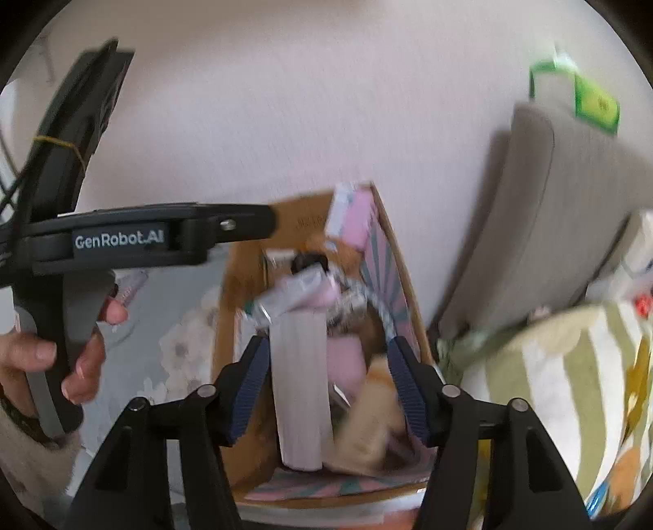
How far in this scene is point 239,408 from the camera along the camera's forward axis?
72mm

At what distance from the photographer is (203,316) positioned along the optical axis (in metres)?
0.324

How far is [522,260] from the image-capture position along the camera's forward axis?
0.308m

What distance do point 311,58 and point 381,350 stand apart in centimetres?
32.8

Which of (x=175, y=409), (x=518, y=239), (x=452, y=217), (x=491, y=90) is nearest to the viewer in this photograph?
(x=175, y=409)

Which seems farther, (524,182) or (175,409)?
(524,182)

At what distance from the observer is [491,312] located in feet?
1.268

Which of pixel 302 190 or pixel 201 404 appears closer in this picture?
pixel 201 404

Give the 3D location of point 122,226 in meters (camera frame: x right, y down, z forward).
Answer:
(-0.079, -0.018, 0.074)

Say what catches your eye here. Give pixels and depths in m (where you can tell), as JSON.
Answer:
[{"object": "beige cream bottle", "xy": [366, 432]}, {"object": "pale long tube", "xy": [300, 387]}, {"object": "green tissue pack", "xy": [587, 98]}, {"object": "box", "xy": [226, 326], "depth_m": 0.206}]

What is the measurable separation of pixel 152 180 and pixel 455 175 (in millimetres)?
466

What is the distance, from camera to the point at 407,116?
0.264 meters

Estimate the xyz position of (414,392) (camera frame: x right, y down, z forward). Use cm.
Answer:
(3.2, 4.2, 7.8)

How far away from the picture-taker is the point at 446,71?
8.44 inches

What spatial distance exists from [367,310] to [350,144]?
0.210m

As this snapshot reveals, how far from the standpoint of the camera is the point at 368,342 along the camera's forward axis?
0.836 feet

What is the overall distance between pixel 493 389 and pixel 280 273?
0.370 metres

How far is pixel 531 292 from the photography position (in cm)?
34.8
